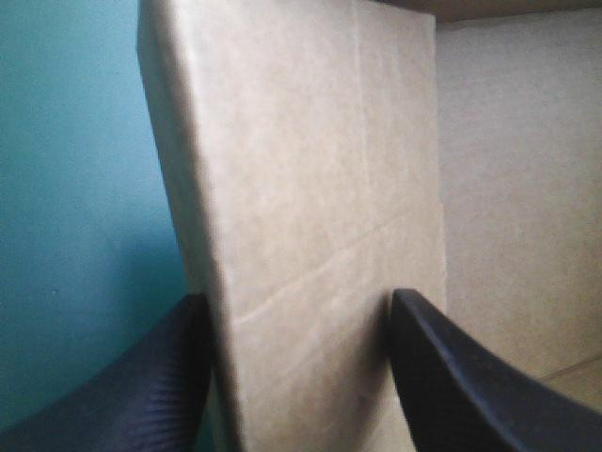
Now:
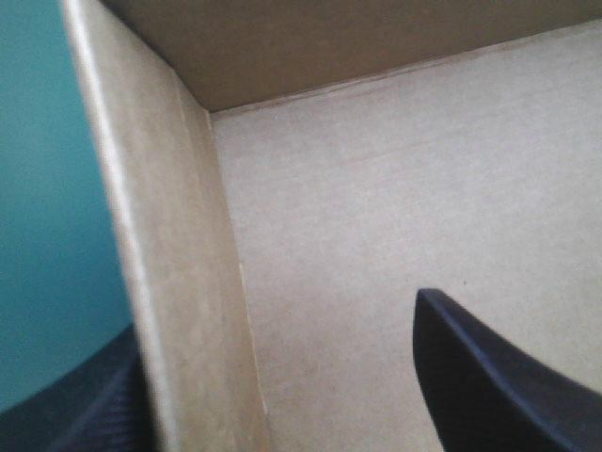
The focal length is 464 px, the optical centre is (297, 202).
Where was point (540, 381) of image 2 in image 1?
on the gripper
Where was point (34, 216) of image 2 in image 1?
out of view
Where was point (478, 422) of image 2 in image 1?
on the gripper
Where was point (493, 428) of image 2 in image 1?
on the gripper
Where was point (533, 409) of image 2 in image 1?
on the gripper
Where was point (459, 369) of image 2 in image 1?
on the gripper
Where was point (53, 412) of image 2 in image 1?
on the gripper
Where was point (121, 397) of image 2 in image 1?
on the gripper
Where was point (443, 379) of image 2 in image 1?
on the gripper
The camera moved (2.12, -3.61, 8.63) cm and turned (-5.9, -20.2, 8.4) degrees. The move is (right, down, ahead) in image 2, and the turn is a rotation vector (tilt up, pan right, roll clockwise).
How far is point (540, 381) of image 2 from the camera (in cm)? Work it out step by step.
Same point in image 1: it moves with the camera, so can't triangulate
Depth by eye ≈ 7.5 cm
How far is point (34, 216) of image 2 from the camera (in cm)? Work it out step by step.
Same point in image 1: out of view, so can't triangulate
Depth by eye ≈ 19.0 cm
